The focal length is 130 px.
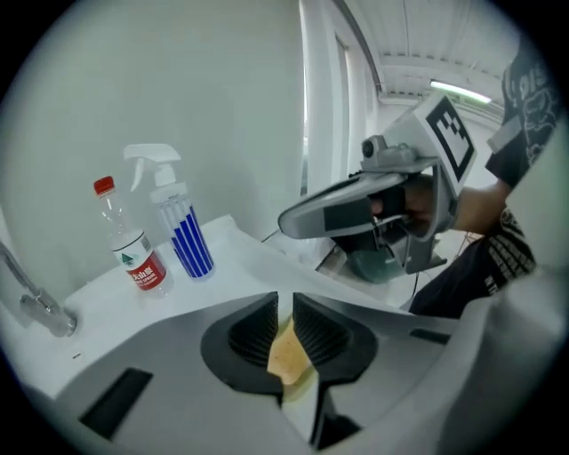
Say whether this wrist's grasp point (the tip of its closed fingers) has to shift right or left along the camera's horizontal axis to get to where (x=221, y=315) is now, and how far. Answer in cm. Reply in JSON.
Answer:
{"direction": "left", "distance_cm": 4.4}

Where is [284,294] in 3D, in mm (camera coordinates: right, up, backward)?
(-1, -107, -197)

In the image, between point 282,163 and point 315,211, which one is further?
point 282,163

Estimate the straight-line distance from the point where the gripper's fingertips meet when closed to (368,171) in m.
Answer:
0.137

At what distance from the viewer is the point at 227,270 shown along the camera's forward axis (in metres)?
0.252

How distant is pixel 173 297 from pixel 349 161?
1.578 meters

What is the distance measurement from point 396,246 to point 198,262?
284 millimetres

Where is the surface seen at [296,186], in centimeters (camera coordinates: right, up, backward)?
(7.9, 26.8, -86.9)

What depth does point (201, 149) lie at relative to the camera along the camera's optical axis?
391 mm

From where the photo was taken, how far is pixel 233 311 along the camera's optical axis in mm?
70

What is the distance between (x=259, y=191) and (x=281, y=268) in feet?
1.661

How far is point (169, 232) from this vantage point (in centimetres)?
16.7

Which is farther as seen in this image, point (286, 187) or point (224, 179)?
point (286, 187)

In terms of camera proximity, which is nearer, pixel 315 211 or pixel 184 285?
pixel 315 211

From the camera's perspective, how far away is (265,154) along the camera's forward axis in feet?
1.961

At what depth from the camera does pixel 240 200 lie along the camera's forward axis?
0.594 m

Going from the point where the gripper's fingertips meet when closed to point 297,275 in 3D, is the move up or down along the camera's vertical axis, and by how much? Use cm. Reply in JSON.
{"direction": "down", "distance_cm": 3.0}

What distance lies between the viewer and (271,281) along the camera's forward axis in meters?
0.221

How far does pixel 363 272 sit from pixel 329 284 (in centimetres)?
53.1

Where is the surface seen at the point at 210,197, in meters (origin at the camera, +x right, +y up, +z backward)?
(-0.289, 0.112, -0.478)

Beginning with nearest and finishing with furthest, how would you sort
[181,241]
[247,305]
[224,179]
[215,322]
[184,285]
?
[215,322], [247,305], [181,241], [184,285], [224,179]

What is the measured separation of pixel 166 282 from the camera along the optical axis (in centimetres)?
18.9

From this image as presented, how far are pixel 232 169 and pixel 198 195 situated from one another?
174 mm

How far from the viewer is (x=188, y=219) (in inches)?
7.10

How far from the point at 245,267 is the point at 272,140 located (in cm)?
60.9

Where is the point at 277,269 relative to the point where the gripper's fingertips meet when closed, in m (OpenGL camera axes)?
(-0.020, -0.026, -0.128)

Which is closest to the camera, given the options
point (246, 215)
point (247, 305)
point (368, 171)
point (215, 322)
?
point (215, 322)
